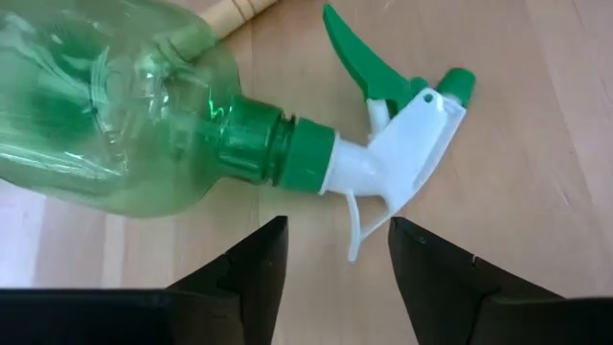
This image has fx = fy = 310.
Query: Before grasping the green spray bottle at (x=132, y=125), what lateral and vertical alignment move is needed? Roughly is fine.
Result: Left: 7 cm, then up: 4 cm.
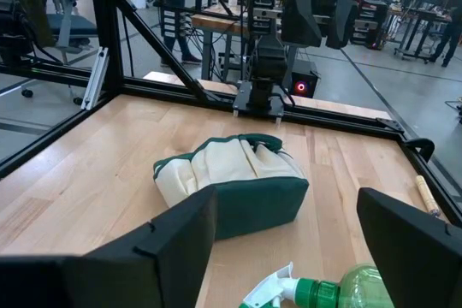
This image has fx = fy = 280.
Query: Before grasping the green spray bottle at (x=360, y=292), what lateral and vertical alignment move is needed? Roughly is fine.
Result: Right: 8 cm, then down: 17 cm.
